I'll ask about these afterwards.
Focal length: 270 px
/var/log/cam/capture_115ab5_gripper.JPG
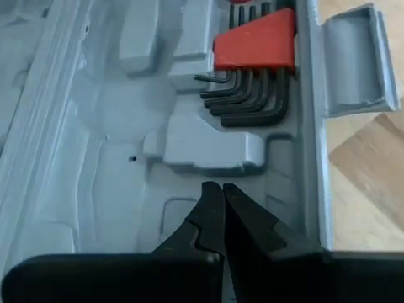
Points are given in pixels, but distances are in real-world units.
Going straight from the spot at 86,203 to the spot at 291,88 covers 118 millimeters.
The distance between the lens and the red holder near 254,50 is 126 millimeters.
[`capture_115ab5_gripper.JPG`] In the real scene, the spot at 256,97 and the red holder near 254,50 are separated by 22 millimeters, point to point.
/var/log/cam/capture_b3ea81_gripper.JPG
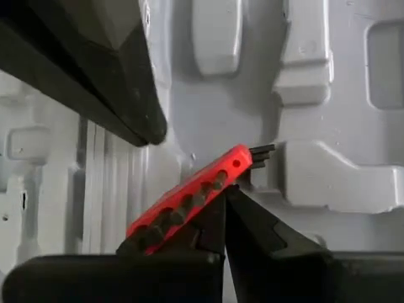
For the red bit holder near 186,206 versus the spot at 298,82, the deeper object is the spot at 298,82.
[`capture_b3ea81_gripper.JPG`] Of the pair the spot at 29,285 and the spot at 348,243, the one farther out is the spot at 348,243.
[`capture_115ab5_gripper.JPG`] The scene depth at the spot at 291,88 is 122 millimeters.
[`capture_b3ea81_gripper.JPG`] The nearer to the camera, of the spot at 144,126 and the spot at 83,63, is the spot at 83,63.
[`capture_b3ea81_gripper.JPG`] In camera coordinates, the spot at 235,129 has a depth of 126 millimeters.
